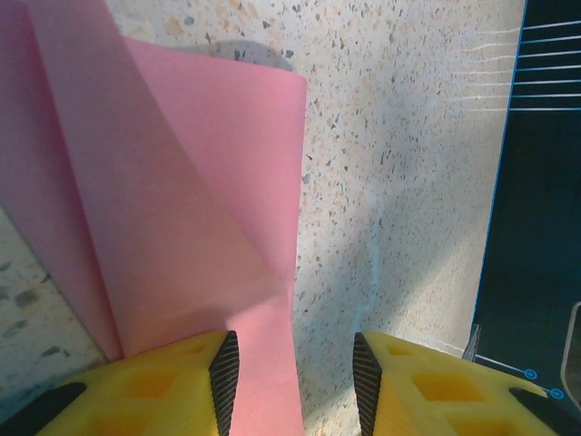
(1) Give me the range from the camera to the point at (x=53, y=195).
Solution: about 60 millimeters
(2) What's the additional depth of the point at (x=489, y=194) compared with the paper at (x=182, y=227)?
Solution: about 382 millimeters
(3) Depth estimate for the point at (x=358, y=293), please.
Solution: about 173 millimeters
(4) How far apart, point to point, are the paper at (x=182, y=227) and the point at (x=552, y=143)?
Solution: about 595 millimeters
